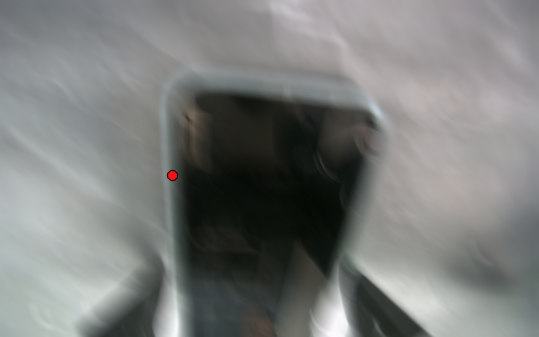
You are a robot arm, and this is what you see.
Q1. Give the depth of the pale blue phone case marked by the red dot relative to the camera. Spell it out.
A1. Seventy-four millimetres

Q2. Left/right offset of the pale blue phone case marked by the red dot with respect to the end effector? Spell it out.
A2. Thirty-three millimetres left

